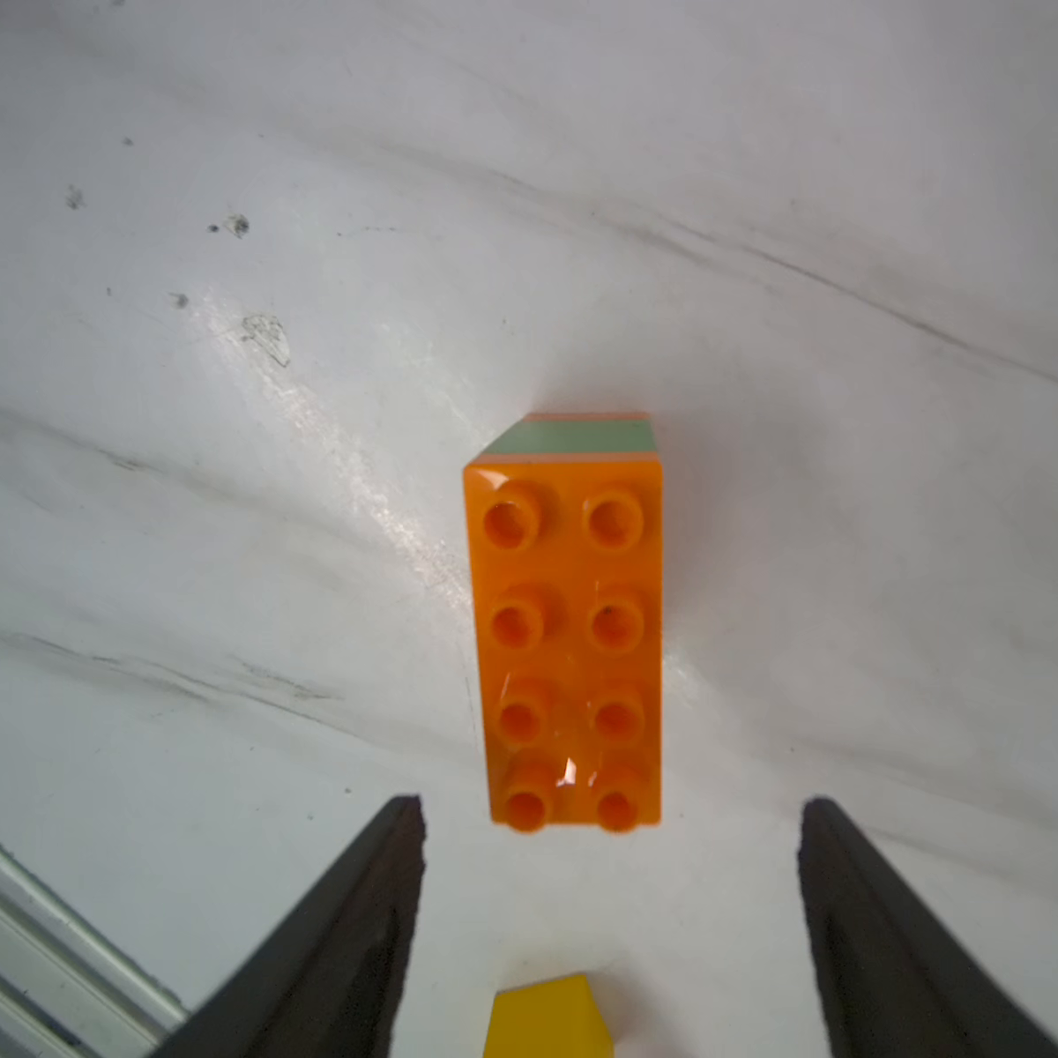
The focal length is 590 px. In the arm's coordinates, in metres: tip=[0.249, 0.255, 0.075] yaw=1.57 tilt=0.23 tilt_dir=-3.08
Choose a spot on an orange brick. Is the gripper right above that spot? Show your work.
Orange brick: at (567, 482)
Where the gripper would land: (613, 813)
Offset right in the image ≈ -0.007 m
Offset up in the image ≈ 0.054 m
Image right, in the arm's axes = (cos(yaw), sin(yaw)) = (cos(1.57), sin(1.57)) = (0.001, 1.000)
Image up, in the arm's axes = (-sin(yaw), cos(yaw)) = (-1.000, 0.001)
Move = offset right × image right + offset up × image up = -0.007 × (0.001, 1.000) + 0.054 × (-1.000, 0.001) = (-0.054, -0.007) m
New position = tip + move = (0.249, 0.255) + (-0.054, -0.007) = (0.195, 0.248) m
Distance to move = √((-0.054)² + (-0.007)²) = 0.054 m
Lined up (within 0.02 m)? 0.054 ≥ 0.02, so no
